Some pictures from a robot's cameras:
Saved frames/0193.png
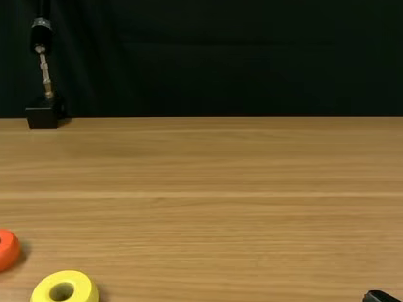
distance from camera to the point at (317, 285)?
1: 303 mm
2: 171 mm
1
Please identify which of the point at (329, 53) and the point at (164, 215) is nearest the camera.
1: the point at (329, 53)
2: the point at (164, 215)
2
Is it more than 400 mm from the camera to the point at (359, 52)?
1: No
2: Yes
2
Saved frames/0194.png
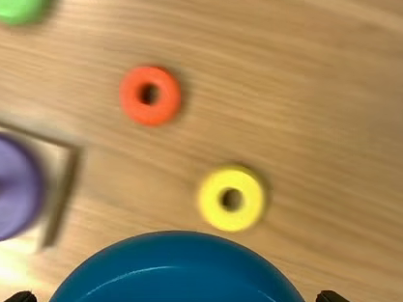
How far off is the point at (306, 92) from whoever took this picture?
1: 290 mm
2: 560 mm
1
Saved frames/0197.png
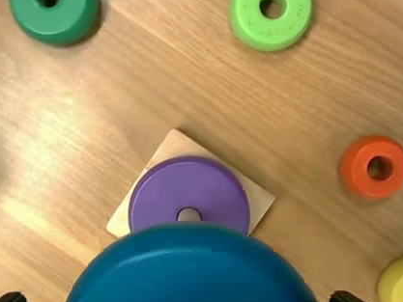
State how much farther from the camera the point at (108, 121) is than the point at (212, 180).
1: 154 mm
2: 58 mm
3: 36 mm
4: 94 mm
3
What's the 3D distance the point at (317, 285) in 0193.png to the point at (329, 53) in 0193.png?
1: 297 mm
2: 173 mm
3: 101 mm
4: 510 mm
4
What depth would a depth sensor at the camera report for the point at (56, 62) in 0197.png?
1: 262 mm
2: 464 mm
1
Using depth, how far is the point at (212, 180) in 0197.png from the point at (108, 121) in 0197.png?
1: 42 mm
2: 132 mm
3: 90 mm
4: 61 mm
3
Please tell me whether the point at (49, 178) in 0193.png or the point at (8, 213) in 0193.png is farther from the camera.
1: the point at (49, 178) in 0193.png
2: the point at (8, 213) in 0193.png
1
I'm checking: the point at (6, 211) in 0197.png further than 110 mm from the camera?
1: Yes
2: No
1
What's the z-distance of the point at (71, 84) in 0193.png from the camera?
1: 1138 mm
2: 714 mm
2
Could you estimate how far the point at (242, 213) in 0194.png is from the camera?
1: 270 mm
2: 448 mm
1
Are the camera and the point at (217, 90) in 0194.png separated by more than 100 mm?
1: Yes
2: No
1
